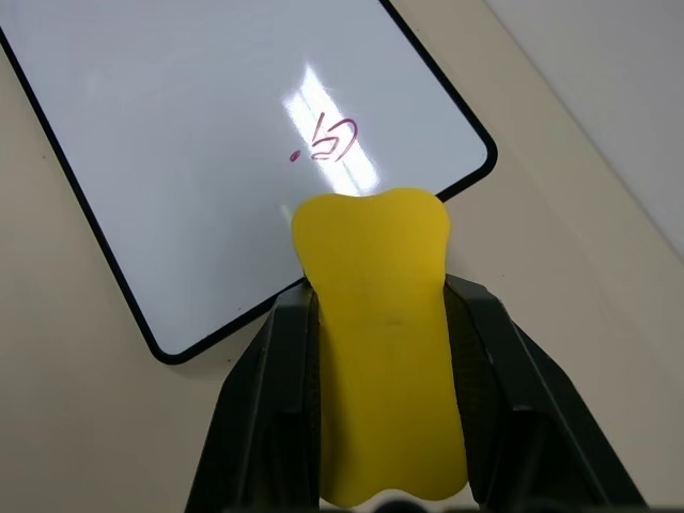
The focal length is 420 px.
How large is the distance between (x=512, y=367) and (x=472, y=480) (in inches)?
0.98

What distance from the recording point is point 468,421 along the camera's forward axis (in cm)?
7.7

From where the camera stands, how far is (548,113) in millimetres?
233

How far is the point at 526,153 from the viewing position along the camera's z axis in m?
0.23

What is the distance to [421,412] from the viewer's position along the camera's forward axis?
3.36 inches

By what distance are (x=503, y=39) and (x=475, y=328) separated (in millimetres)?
224

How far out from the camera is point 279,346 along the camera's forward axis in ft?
0.23

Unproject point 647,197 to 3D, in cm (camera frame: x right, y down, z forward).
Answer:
(17.1, -3.2, 22.8)

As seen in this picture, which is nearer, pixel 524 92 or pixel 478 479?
pixel 478 479

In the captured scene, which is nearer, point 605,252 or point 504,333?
point 504,333

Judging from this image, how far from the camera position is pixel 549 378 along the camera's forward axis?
0.07 m

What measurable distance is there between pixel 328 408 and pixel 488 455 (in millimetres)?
33

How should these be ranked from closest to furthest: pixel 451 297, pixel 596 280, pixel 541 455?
pixel 541 455 → pixel 451 297 → pixel 596 280

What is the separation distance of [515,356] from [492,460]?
17 millimetres

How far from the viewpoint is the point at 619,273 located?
0.729 feet

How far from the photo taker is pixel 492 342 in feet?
0.23

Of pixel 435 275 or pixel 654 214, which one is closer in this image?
pixel 435 275

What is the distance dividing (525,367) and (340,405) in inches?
1.50

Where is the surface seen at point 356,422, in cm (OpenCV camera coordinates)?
(0.4, 3.4, 8.6)

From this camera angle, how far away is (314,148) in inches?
8.51

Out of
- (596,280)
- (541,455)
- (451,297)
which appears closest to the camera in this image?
(541,455)

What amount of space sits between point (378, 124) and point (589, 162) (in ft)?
0.40

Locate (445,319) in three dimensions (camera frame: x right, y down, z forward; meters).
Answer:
(0.024, 0.014, 0.091)
